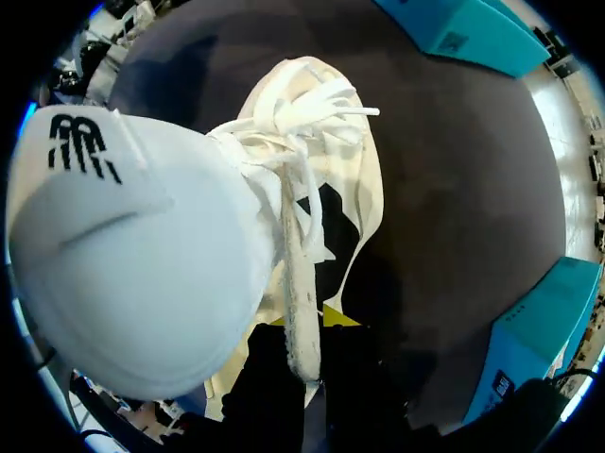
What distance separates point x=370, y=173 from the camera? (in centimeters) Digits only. 17.1
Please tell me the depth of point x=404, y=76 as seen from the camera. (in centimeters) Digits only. 17.1
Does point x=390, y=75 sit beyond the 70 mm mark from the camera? Yes.
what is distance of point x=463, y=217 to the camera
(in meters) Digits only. 0.181
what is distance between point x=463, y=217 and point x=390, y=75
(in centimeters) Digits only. 19.1
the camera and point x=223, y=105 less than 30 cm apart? Yes.
